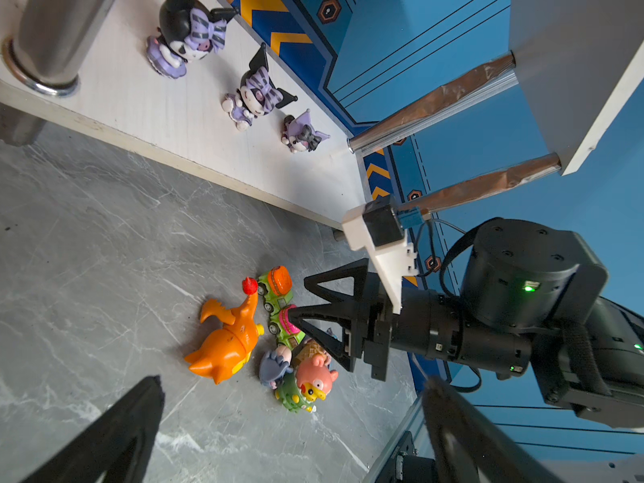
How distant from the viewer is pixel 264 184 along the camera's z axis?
27.0 centimetres

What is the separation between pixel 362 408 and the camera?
0.467 m

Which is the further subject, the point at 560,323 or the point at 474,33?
the point at 474,33

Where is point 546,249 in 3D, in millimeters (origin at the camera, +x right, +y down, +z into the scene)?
(152, 5, 205)

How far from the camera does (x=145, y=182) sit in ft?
0.742

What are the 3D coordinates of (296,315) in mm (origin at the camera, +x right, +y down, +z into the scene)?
(-29, 71, 278)

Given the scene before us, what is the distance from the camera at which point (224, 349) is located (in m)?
0.219

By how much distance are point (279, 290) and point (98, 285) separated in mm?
170

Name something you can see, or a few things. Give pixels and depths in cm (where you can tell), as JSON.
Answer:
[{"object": "pink bear", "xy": [316, 372], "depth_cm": 29.0}, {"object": "cone toy", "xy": [311, 347]}, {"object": "grey-blue donkey", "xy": [273, 365], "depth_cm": 27.8}]

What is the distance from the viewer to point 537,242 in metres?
0.210

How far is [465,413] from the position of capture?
0.081 metres

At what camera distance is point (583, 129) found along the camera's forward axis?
298 mm

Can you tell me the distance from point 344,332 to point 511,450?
7.77 inches

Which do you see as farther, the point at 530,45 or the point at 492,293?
the point at 530,45

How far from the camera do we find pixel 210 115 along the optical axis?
0.743ft

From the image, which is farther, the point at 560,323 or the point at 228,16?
the point at 560,323

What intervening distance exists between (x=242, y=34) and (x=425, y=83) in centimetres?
62.3

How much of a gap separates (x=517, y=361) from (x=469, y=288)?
0.070 meters
